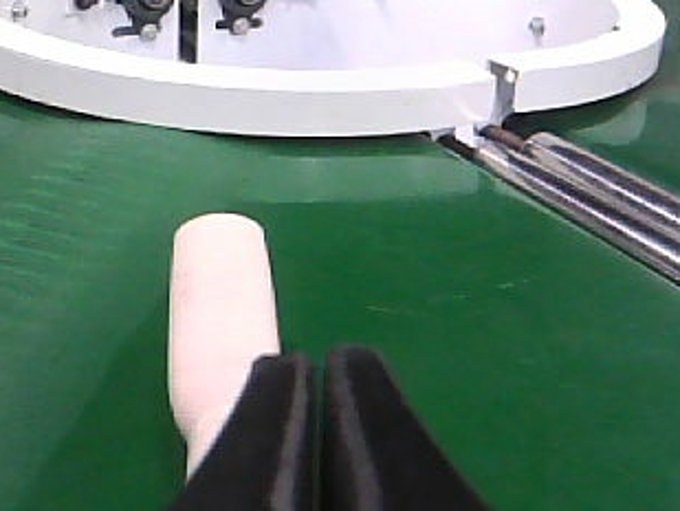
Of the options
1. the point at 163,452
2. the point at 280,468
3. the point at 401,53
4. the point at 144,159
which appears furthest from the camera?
the point at 401,53

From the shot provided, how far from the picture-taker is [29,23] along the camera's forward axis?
101.8cm

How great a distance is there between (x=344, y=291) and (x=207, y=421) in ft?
0.675

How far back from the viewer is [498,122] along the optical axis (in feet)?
2.474

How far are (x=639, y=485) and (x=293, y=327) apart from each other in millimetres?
162

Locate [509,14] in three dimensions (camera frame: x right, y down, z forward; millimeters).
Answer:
(178, -253, 1140)

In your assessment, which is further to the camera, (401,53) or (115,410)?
(401,53)

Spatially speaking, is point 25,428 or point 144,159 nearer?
point 25,428

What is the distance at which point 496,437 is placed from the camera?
435 millimetres

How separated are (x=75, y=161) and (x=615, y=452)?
0.357 meters

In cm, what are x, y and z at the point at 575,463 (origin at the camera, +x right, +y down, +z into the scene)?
(8.8, 7.8, 42.5)

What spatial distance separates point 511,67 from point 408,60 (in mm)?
473

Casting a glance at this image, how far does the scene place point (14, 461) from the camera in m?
0.399

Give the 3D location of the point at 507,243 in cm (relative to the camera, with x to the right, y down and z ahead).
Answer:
(9.0, -0.7, 59.3)

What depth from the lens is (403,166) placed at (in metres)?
0.679

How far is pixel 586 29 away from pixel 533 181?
39.5cm

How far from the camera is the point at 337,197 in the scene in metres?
0.627

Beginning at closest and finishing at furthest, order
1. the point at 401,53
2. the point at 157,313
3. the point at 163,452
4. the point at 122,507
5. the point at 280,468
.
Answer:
1. the point at 280,468
2. the point at 122,507
3. the point at 163,452
4. the point at 157,313
5. the point at 401,53

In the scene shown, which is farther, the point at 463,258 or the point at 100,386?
the point at 463,258

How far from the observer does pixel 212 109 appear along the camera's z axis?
68.4 centimetres

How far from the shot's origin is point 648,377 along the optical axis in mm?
483

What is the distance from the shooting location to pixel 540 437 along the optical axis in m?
0.437
